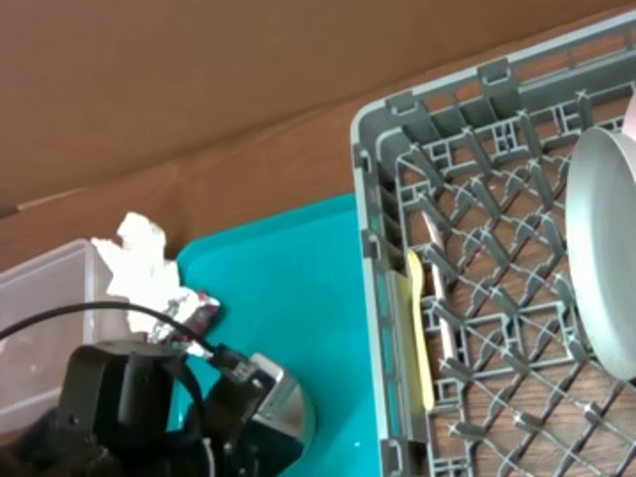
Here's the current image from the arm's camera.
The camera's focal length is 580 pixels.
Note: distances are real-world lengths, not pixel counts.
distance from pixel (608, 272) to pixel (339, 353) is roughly 11.5 inches
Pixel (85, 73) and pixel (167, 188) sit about 7.5 inches from each other.
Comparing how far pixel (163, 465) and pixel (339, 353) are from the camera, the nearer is pixel (163, 465).
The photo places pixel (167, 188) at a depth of 33.7 inches.
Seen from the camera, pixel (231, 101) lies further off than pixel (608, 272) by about 12.8 inches.
